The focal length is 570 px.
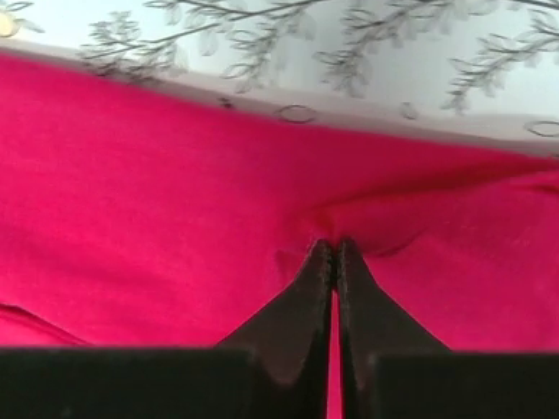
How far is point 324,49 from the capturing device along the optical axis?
0.141 meters

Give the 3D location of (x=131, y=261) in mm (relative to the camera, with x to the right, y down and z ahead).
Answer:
(-46, 16, 185)

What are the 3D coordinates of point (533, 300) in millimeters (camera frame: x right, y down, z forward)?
(72, 26, 154)

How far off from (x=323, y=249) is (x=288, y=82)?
45 mm

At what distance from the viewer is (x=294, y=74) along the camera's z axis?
0.146 metres

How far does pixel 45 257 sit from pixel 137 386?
0.170m

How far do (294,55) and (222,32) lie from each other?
0.019m

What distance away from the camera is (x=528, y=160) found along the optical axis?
143 mm

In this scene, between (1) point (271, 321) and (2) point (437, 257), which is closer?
(1) point (271, 321)

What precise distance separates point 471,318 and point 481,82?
0.069 meters

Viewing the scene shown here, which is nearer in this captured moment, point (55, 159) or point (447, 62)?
point (447, 62)

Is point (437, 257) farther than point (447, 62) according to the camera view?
Yes

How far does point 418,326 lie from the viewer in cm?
8.8

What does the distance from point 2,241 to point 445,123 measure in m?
0.144

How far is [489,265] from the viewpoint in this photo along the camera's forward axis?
6.03 inches

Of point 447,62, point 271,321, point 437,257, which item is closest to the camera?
point 271,321

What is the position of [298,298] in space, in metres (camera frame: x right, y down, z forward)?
(0.004, 0.016, 0.103)

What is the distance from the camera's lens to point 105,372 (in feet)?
0.115

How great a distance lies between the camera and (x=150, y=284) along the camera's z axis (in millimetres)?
187

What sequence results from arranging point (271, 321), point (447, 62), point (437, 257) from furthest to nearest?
point (437, 257), point (447, 62), point (271, 321)

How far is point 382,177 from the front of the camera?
0.152m

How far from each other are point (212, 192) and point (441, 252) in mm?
67

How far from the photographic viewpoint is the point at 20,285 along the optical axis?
0.198m
